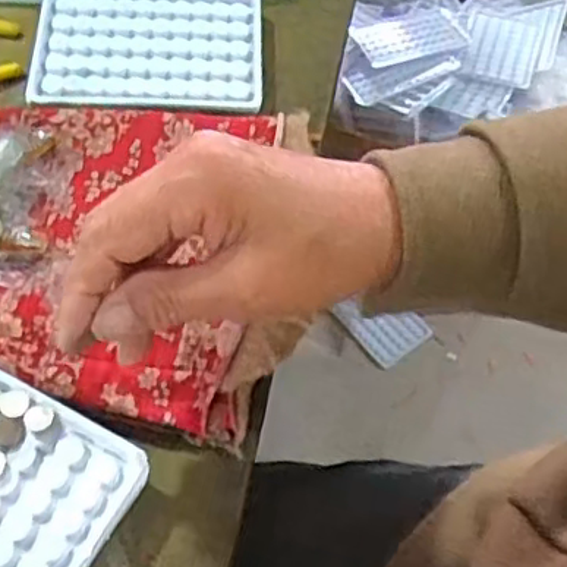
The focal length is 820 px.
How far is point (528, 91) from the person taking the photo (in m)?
0.954

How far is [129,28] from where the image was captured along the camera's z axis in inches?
18.53

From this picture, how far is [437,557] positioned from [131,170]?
27.5cm

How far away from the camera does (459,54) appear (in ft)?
3.183

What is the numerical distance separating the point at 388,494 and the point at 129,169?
280mm

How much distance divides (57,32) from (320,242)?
0.268 metres

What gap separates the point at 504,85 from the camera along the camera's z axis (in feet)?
3.088

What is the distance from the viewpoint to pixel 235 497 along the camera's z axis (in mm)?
357

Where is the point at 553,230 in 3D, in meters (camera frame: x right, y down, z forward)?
(0.100, -0.020, 0.305)

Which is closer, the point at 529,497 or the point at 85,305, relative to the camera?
the point at 85,305

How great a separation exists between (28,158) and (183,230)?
0.572 feet

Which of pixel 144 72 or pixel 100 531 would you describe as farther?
pixel 144 72

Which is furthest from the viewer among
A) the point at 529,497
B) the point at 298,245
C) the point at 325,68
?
the point at 325,68

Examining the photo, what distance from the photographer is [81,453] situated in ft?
1.130

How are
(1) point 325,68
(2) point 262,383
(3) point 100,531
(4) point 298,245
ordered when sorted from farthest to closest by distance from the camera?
(1) point 325,68 → (2) point 262,383 → (3) point 100,531 → (4) point 298,245

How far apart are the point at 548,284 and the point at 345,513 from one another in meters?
0.285

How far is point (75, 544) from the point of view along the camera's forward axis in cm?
32.7

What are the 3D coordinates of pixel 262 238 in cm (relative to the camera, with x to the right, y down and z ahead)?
(-0.7, -1.6, 27.8)

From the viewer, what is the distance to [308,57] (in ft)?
1.618

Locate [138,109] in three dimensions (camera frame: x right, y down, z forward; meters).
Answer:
(-0.079, -0.095, 0.438)

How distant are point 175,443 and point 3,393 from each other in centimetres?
7.6

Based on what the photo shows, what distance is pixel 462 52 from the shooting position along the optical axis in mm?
972

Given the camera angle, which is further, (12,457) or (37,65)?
(37,65)
